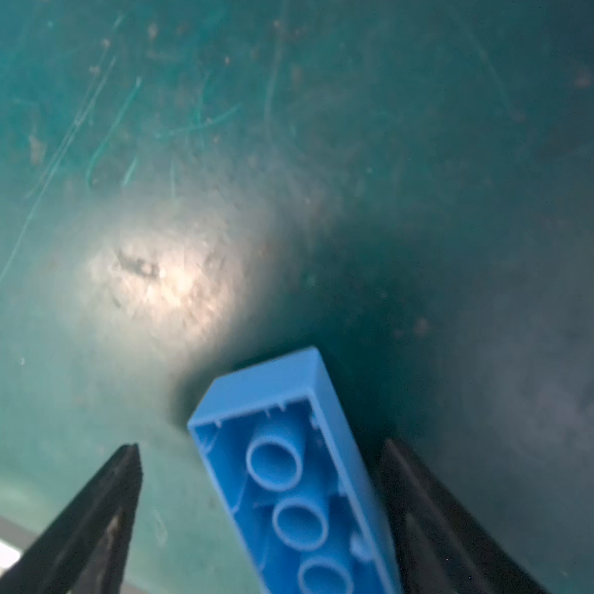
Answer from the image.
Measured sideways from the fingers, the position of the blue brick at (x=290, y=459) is 1.1 centimeters right.
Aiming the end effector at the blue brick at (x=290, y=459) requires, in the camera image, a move up.
